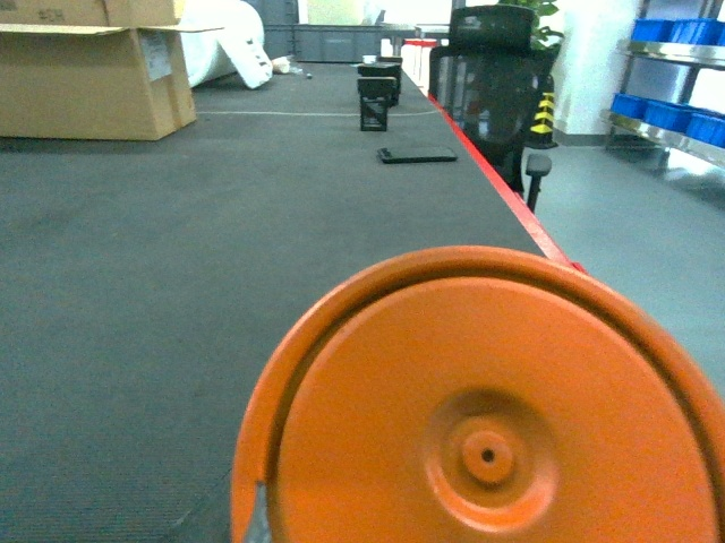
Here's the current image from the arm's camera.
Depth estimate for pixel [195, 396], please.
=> 39.5 centimeters
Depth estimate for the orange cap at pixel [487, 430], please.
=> 10.4 centimeters
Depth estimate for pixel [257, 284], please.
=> 55.6 centimeters
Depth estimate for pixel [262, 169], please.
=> 95.9 centimeters
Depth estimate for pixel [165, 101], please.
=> 116.7 centimeters
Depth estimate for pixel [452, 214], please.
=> 76.7 centimeters
